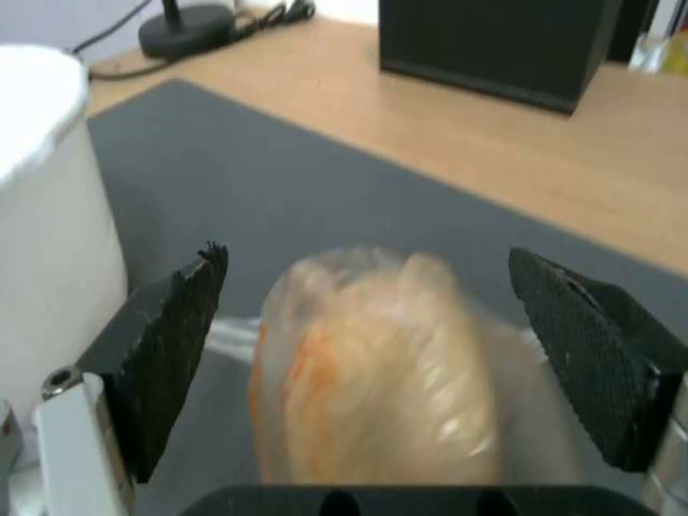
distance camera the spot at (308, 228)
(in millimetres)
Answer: 226 millimetres
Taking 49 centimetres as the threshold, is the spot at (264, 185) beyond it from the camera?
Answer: Nope
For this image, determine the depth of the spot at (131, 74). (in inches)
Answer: 18.0 inches
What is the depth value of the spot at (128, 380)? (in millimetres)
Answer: 70 millimetres
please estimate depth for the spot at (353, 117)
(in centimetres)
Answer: 31.9 centimetres
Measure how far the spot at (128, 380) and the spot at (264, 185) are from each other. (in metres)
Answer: 0.201 metres
